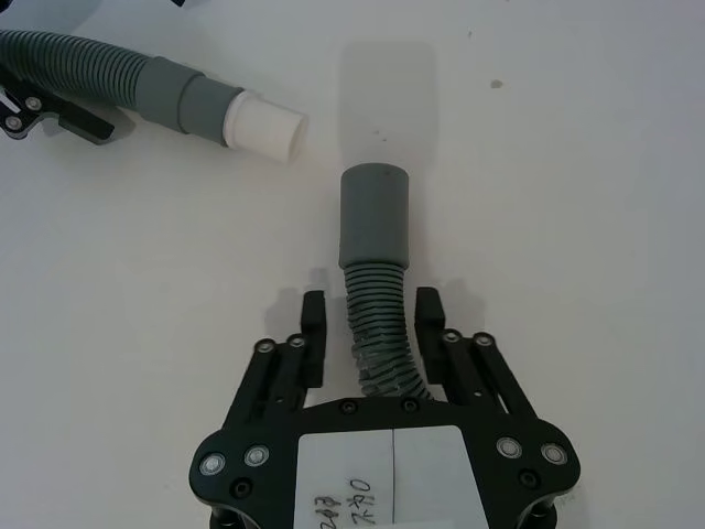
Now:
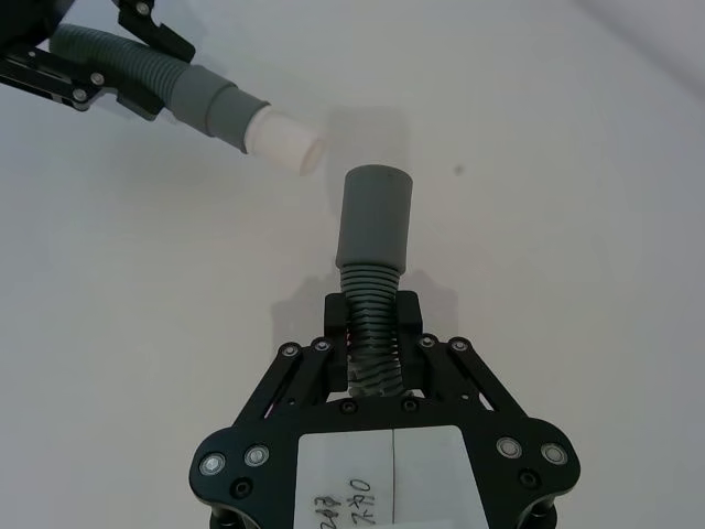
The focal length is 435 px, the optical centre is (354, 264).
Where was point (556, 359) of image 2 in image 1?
[589, 327]
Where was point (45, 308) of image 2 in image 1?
[31, 279]
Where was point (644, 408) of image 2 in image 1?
[688, 379]
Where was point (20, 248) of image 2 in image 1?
[0, 215]
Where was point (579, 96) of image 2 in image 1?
[619, 28]
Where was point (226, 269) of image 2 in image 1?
[223, 233]
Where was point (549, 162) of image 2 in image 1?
[582, 106]
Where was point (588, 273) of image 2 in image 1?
[626, 231]
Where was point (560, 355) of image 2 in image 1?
[593, 322]
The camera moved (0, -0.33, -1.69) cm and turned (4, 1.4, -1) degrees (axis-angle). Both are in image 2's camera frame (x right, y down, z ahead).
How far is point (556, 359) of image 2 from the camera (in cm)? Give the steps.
Match in image 1: (589, 327)
Lens distortion: small
With the camera's turn undone = (589, 327) rotated by (-4, -1.4, 1) degrees = (577, 361)
Disparity in x = 577 − 556 = 21 px
Pixels from centre = 577 − 354 = 223 px
Depth = (focal length × move right − pixels from centre × move ahead) / disparity = (435 × 0 − 223 × (-1.69)) / 21 = (0 − (-376.87)) / 21 = 376.87 / 21 = 17.9 cm
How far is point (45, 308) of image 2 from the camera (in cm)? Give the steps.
Match in image 1: (31, 279)
Lens distortion: small
With the camera's turn undone = (31, 279) rotated by (-4, -1.4, 1) degrees = (12, 304)
Disparity in x = 12 − 45 = -33 px
Pixels from centre = 12 − 354 = -342 px
Depth = (focal length × move right − pixels from centre × move ahead) / disparity = (435 × 0 − (-342) × (-1.69)) / (-33) = (0 − 577.98) / (-33) = -577.98 / (-33) = 17.5 cm
